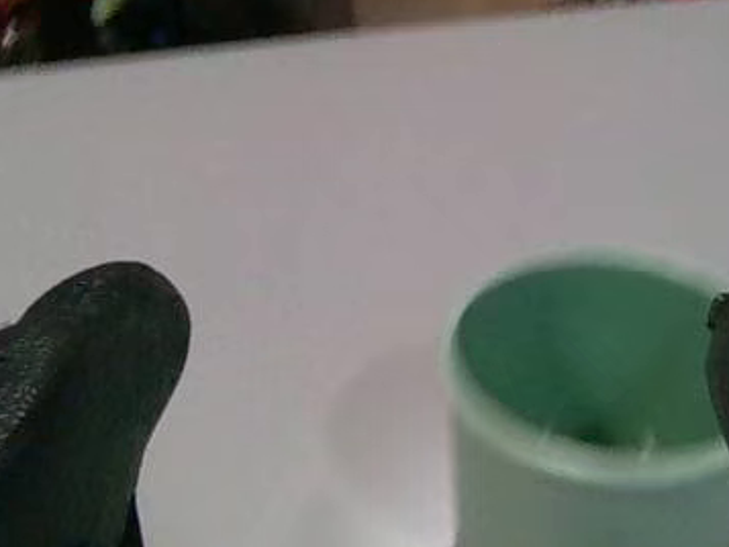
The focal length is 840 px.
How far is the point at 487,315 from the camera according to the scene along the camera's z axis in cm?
23.6

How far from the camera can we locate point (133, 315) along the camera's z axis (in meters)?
0.089

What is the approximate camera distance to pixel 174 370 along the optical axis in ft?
0.339

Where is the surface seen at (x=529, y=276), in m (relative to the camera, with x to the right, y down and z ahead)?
(0.047, 0.001, 0.239)

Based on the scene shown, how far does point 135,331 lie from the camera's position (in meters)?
0.089

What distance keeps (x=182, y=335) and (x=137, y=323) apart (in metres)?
0.017

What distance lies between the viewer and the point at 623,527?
0.188 m

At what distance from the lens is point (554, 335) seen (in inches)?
9.89

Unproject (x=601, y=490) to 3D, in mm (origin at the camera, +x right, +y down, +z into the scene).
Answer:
(51, 47, 182)

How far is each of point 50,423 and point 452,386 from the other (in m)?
0.145

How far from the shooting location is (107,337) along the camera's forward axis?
81 millimetres

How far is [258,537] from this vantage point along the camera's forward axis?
0.894 ft

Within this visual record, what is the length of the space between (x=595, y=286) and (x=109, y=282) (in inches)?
7.03

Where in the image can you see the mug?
(609,454)
